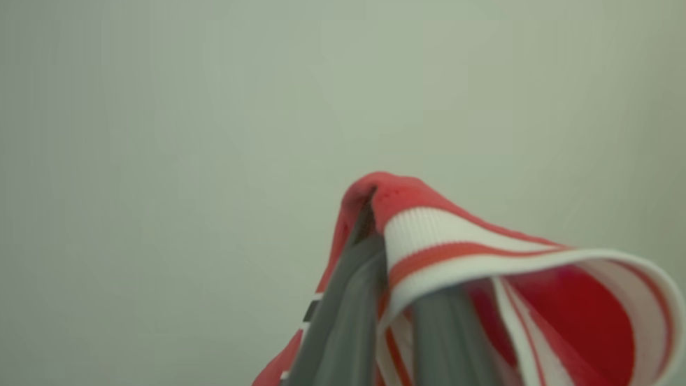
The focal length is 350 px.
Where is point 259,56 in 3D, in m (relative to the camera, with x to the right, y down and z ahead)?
(-0.118, -0.197, 0.521)

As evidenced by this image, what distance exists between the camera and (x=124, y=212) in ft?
1.700

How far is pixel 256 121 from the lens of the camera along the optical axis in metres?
0.528

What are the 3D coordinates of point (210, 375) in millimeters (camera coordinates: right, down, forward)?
(-206, 284, 545)

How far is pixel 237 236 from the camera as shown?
534 millimetres

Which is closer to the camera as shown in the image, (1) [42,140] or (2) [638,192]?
(1) [42,140]

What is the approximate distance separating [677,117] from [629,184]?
0.533ft

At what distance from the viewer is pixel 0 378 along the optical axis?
51.6 cm

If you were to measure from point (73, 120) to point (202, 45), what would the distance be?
202mm

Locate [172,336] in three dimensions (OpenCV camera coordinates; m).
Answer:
(-0.257, 0.217, 0.538)

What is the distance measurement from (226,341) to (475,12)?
0.654 m

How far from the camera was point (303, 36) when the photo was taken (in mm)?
525

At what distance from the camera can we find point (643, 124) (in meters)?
0.583

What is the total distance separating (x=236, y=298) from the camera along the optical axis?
0.541 meters

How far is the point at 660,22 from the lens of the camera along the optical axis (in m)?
0.572

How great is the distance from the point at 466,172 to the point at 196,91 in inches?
16.80

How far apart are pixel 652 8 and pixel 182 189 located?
855 mm

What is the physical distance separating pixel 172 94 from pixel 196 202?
15.5 cm

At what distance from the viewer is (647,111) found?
58.3cm
